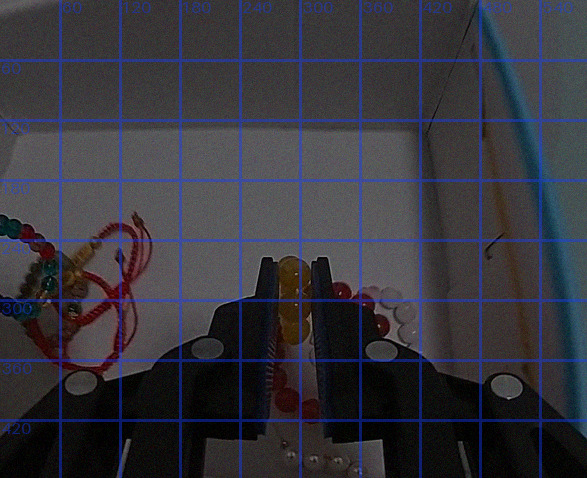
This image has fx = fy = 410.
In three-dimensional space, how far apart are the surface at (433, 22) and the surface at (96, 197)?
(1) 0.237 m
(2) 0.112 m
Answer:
(1) 0.237 m
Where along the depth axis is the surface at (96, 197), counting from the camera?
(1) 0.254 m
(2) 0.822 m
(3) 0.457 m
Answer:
(1) 0.254 m
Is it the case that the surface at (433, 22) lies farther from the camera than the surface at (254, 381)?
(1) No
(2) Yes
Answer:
(2) Yes
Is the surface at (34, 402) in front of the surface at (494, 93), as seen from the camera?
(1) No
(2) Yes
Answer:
(1) No
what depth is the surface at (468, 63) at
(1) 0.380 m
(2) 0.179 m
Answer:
(2) 0.179 m
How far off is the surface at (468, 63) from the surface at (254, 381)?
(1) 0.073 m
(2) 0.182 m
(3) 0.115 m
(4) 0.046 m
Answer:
(2) 0.182 m
